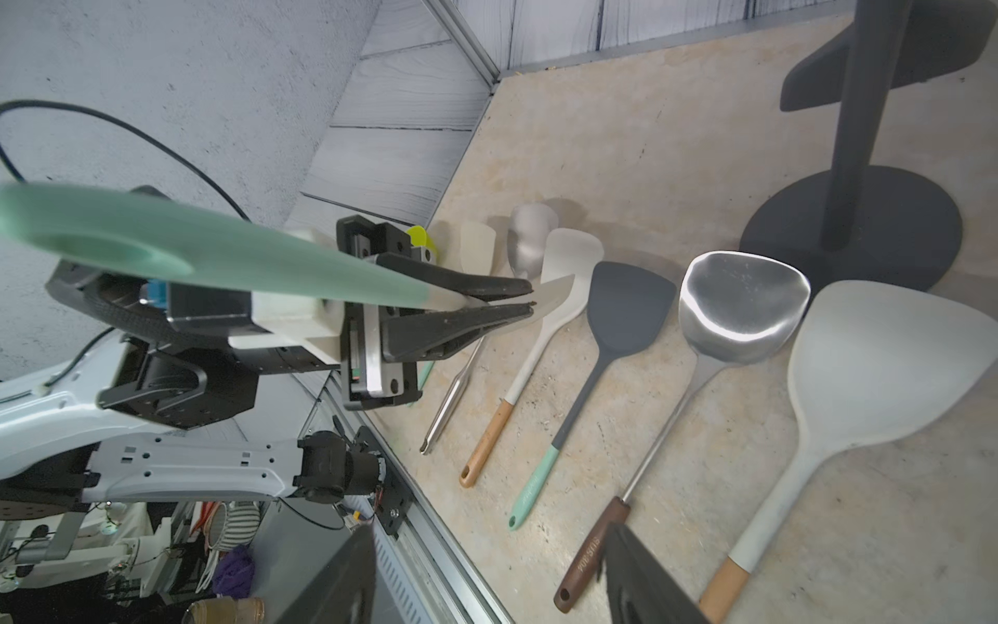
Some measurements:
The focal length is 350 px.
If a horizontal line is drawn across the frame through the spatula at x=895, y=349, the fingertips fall below it.
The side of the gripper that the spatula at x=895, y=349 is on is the right.
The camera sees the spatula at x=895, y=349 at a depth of 24.0 cm.
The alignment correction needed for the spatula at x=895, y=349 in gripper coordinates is 27.6 cm to the right and 2.9 cm down.
